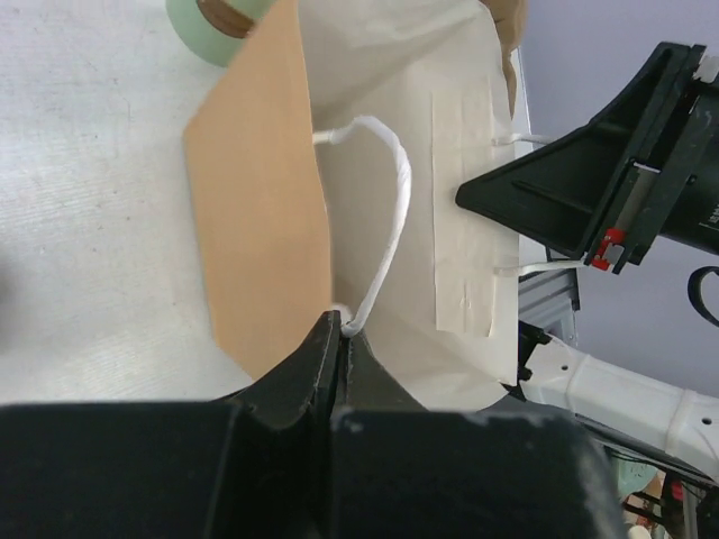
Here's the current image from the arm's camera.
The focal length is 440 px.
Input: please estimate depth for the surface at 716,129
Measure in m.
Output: Looks like 0.176 meters.
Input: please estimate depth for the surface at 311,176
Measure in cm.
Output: The surface at 311,176 sits about 18.6 centimeters away.
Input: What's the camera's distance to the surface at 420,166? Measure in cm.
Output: The depth is 28.0 centimeters.
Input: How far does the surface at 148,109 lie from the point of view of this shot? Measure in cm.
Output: Approximately 40.6 centimeters.
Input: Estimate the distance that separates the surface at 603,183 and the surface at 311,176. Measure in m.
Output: 0.145 meters
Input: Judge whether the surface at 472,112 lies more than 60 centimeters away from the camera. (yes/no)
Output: no
